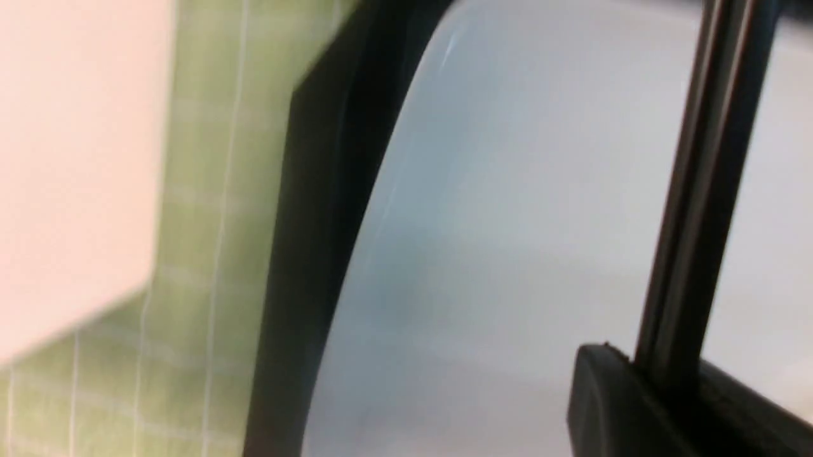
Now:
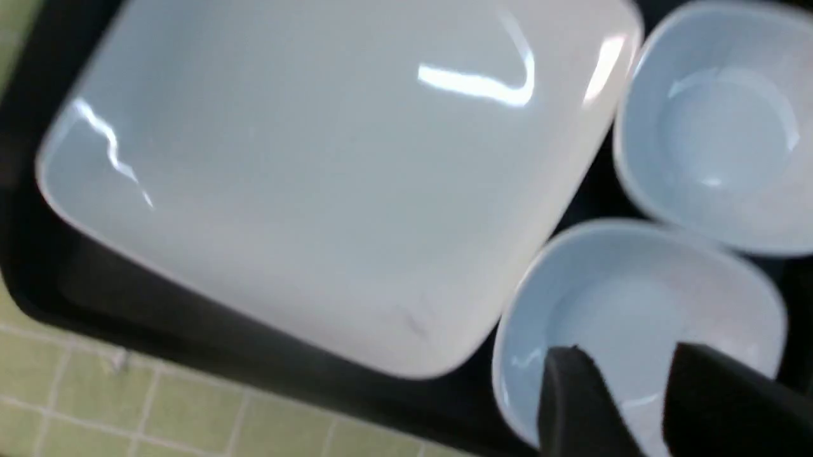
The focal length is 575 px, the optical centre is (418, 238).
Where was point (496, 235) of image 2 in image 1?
out of view
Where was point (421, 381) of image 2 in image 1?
out of view
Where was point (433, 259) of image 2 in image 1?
out of view
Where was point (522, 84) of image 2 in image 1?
out of view
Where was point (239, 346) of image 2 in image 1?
out of view
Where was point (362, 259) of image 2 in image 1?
out of view
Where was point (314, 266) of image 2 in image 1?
out of view
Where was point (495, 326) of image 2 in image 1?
out of view
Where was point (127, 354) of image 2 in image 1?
out of view
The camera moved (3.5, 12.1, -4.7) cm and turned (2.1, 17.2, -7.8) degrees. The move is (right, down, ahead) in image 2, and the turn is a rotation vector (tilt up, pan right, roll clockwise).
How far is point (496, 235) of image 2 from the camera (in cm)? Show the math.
In image 1: out of view, so can't triangulate
Depth by eye ≈ 30.4 cm
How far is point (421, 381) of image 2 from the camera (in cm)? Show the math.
In image 1: out of view, so can't triangulate
Depth by eye ≈ 30.7 cm
